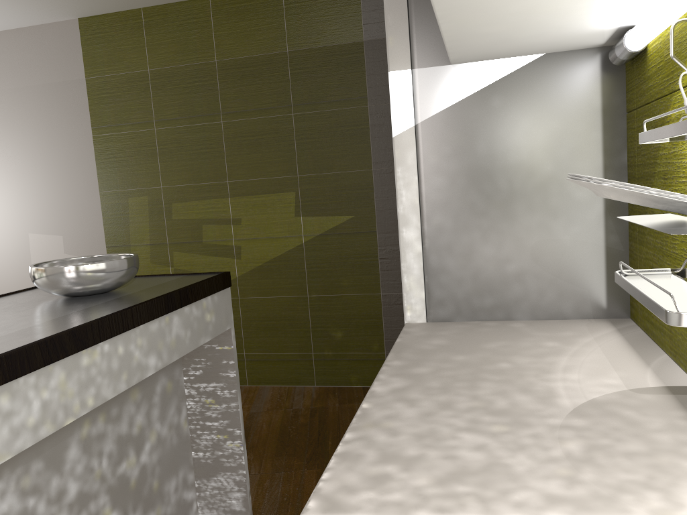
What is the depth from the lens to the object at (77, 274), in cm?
183.7
